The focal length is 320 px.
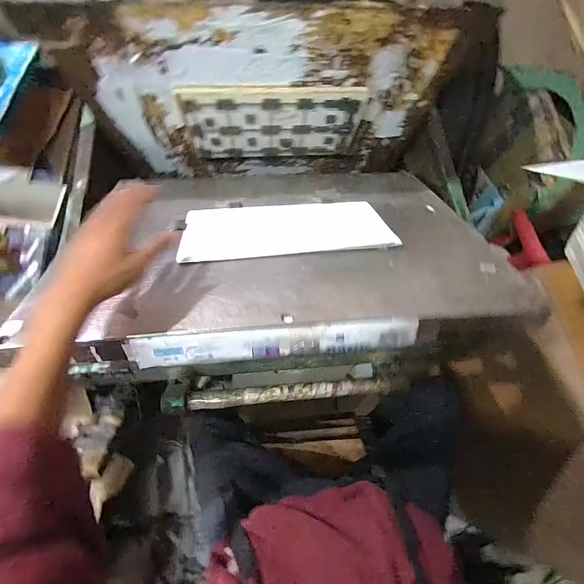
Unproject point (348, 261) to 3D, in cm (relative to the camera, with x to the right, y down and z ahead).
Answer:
(8.8, -4.7, 50.2)

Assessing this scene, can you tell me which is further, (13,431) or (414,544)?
(414,544)

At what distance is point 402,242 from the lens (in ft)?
1.739

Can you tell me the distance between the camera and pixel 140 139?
30.39 inches

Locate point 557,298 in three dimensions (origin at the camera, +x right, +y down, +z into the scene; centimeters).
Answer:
(51.2, 1.3, 62.3)

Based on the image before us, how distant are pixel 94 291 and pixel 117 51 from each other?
0.479 metres

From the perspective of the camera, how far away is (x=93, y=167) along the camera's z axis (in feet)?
2.337

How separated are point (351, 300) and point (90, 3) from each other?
1.918 feet

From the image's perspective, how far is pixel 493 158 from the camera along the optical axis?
1253 mm

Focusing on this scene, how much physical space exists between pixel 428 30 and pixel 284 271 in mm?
502

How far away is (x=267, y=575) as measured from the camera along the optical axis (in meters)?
0.376

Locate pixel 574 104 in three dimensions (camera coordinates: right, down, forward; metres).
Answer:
(0.837, -0.554, 0.956)

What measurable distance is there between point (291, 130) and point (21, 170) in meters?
0.625

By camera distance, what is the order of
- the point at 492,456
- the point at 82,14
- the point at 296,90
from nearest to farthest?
1. the point at 82,14
2. the point at 296,90
3. the point at 492,456

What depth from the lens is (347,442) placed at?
60.5 cm

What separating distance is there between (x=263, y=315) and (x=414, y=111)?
2.139 feet

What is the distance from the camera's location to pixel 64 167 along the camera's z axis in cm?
77.2

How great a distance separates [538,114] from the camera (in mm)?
1067

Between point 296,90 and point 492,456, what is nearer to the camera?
point 296,90

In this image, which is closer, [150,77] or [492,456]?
[150,77]

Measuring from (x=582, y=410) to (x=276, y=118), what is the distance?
33.14 inches

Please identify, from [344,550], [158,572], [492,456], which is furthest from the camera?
[158,572]

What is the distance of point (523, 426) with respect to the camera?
0.709 meters
